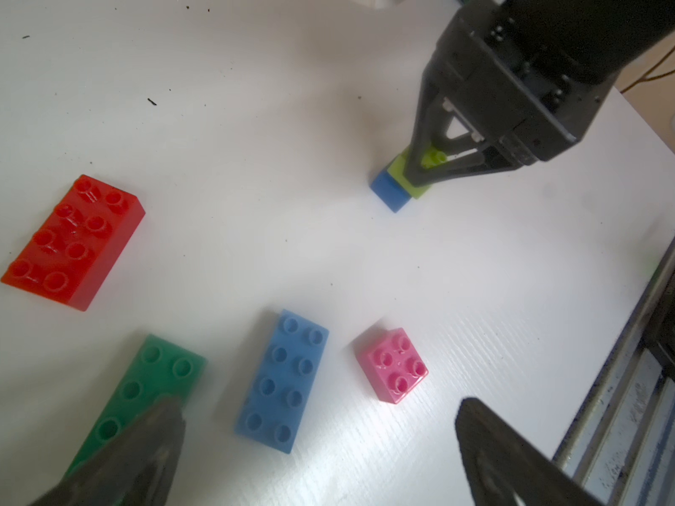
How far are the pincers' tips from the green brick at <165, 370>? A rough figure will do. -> Roughly 9 cm.
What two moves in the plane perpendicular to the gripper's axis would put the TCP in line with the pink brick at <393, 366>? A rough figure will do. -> 5 cm right; 5 cm down.
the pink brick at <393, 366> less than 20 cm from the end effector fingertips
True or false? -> True.
